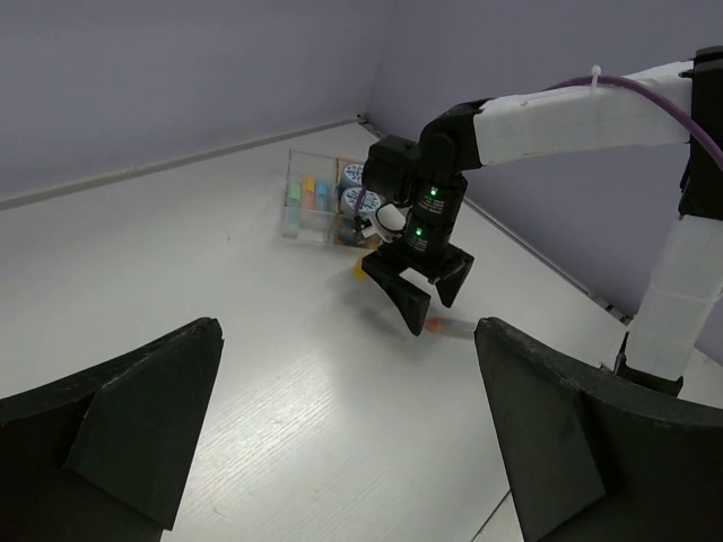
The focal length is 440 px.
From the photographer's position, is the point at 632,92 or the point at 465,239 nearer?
the point at 632,92

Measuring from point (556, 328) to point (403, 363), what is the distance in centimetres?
28.4

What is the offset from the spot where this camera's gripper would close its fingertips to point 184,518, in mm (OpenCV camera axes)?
(-161, 207, 255)

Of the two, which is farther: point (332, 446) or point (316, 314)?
point (316, 314)

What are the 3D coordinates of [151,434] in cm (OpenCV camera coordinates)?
(-5.1, 3.7, 10.4)

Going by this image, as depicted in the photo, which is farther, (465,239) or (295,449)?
(465,239)

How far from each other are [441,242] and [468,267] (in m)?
0.080

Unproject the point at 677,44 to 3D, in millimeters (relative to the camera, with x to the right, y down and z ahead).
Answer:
(432, -322, 604)

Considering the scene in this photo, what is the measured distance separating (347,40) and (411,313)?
0.600 m

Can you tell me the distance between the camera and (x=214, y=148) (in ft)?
2.644

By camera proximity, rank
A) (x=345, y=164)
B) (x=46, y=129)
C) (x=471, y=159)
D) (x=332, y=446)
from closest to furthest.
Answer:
(x=471, y=159), (x=332, y=446), (x=46, y=129), (x=345, y=164)

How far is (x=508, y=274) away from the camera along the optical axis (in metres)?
0.764

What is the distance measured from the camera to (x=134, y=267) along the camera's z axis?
57.9 cm

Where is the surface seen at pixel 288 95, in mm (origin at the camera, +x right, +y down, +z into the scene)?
(-147, -353, 853)

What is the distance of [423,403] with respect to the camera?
0.549 metres

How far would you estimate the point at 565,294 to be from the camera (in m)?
0.769

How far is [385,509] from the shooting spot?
17.88 inches

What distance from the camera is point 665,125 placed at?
0.352 metres

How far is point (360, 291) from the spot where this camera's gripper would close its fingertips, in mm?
501

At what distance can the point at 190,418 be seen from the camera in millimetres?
126

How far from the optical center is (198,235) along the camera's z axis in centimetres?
64.5

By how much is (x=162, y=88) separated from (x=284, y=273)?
34.5 centimetres

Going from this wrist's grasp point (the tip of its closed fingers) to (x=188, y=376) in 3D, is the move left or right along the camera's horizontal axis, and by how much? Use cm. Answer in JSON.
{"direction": "left", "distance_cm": 4.5}

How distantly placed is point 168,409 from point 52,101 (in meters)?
0.645

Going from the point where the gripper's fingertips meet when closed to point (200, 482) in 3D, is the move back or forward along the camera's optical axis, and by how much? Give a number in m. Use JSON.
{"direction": "forward", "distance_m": 0.278}

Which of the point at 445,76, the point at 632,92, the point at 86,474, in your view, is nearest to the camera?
the point at 86,474

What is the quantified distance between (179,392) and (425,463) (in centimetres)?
43.5
